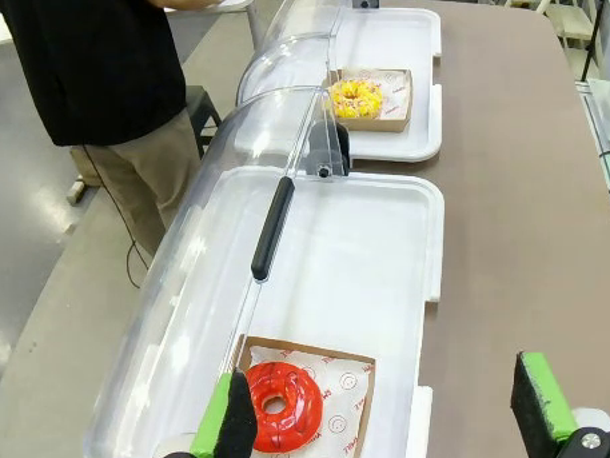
distance camera pixel <82, 20> Answer: 71.7 centimeters
Pixel <345, 259> and pixel <337, 56>: which is further from the camera? Answer: pixel <337, 56>
Depth estimate for pixel <339, 406>, please. Answer: 45.6 centimeters
From the camera's point of view, which is nearer: pixel <118, 418> or pixel <349, 362>? Answer: pixel <118, 418>
what is distance of pixel <330, 274> to the camera Answer: 56.1 centimeters
For the log: distance between pixel <118, 418> and pixel <330, 274>? Answer: 30.5 centimeters
